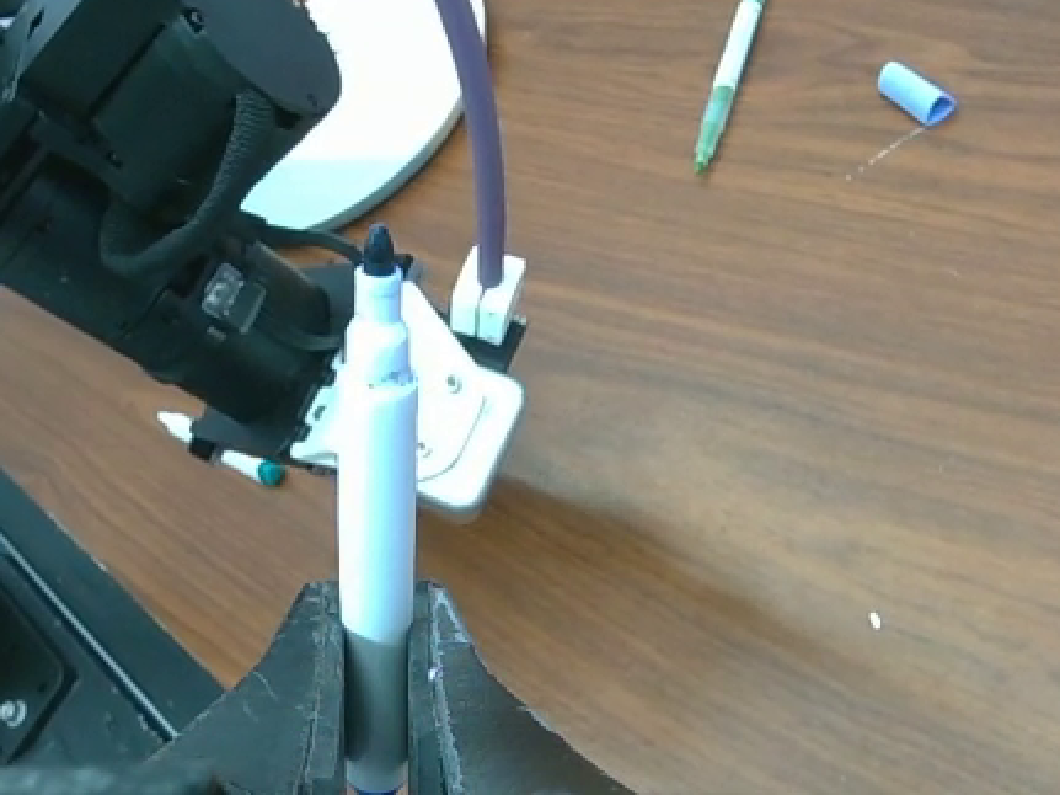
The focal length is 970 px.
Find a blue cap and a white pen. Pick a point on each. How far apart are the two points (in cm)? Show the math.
Blue cap: pixel (928, 104), depth ≈ 36.3 cm
White pen: pixel (377, 402), depth ≈ 10.5 cm
Offset in the image plane ≈ 24.7 cm
Depth offset = 36.3 − 10.5 = 25.8 cm
Distance = √(offset in the image plane² + depth offset²) = √(24.7² + 25.8²) = 35.7 cm
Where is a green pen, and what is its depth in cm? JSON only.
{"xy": [726, 79], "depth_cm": 42.2}
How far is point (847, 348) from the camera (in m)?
0.35
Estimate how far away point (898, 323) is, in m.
0.34
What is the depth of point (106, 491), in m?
0.55
